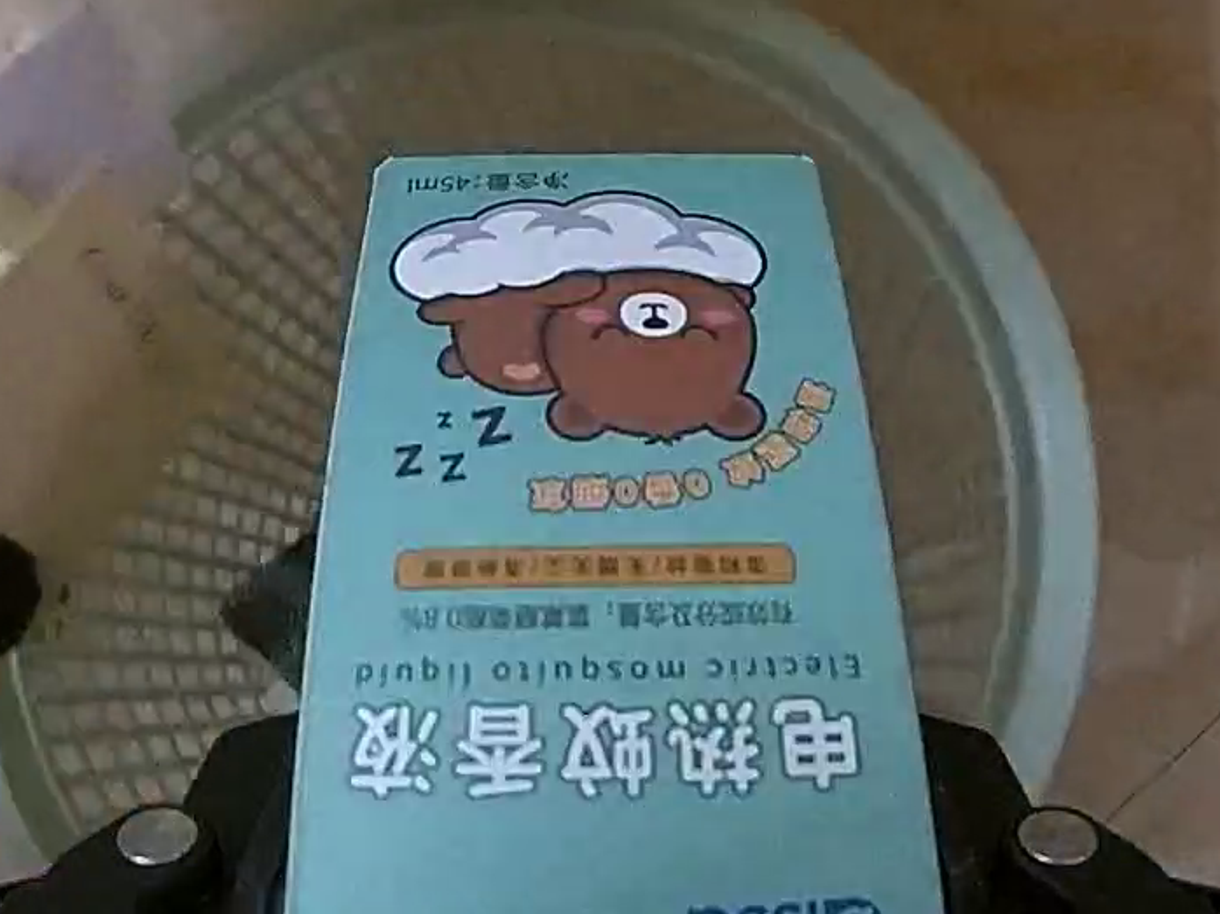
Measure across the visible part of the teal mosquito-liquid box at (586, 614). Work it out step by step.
True size ~ 4.6 cm
Opposite edges: (310, 614), (901, 614)
Size in the image = 901 - 310 = 591 px
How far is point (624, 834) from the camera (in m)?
0.069
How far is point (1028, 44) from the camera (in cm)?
43.9
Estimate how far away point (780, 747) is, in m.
0.073
